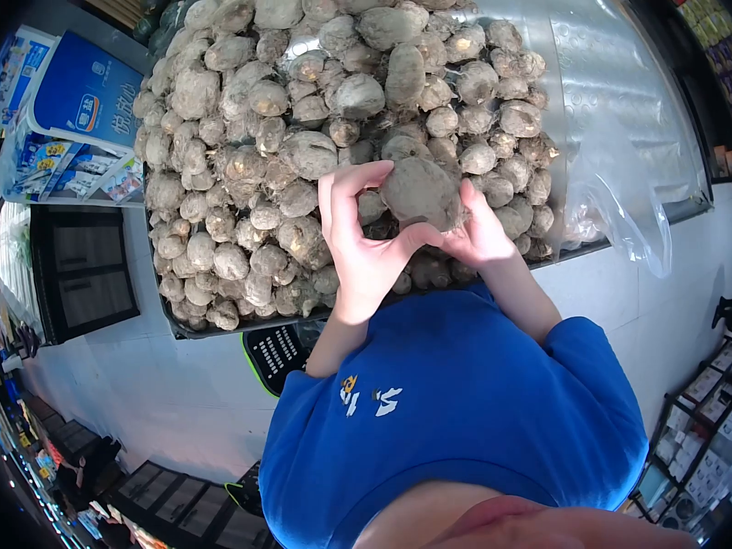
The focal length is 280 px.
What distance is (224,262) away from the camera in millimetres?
399

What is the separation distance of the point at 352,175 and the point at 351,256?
5.9 cm

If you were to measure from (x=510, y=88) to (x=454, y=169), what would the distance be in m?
0.14

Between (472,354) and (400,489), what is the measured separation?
0.14m

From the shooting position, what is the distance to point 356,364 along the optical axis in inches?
11.30

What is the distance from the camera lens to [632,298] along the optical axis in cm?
121.2

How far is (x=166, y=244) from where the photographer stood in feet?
1.26

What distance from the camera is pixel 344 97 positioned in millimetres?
269

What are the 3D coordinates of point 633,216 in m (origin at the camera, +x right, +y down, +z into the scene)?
(0.487, -0.101, 0.328)

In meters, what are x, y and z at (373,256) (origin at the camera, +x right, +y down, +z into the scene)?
(0.006, -0.013, 0.210)

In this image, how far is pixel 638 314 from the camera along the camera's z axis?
1223 mm

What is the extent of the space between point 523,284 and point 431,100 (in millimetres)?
248

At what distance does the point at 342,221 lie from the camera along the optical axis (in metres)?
0.19

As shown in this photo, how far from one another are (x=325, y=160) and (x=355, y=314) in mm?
174

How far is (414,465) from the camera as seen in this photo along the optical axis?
175 millimetres

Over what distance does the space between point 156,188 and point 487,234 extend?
0.51 metres

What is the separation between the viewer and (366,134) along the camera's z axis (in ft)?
1.12

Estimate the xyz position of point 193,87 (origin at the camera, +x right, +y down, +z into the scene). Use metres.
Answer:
(-0.228, -0.238, 0.252)
